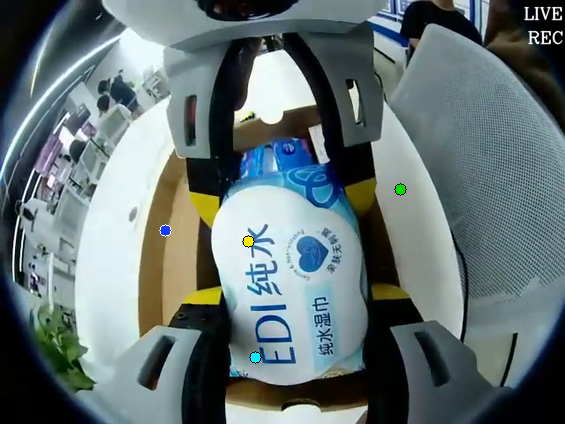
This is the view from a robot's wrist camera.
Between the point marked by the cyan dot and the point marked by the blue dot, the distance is 9.9 in.
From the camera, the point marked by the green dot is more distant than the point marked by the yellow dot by 5.2 in.
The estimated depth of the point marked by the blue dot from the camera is 9.7 in.
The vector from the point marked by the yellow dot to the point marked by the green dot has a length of 8.6 in.
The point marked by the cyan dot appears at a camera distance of 2.9 in.
